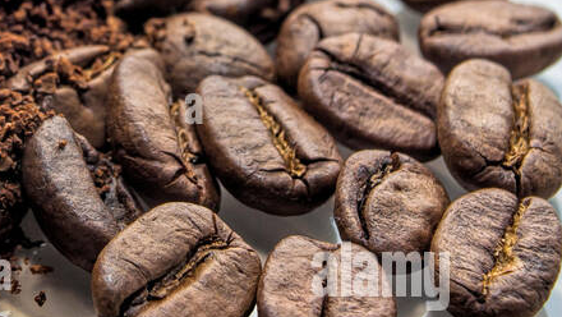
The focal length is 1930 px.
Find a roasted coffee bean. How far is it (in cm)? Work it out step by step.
Location: (174, 281)
Opposite edges: (97, 313), (253, 251)
Size in pixels = sqrt((253 - 97)^2 + (313 - 251)^2) = 168 px
Physical size: about 1.2 cm
Distance = focal length * physical size / size in pixels = 1930 * 1.2 / 168 = 13.8 cm
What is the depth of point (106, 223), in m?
0.137
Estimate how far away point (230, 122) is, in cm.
14.4
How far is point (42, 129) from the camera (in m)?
0.141
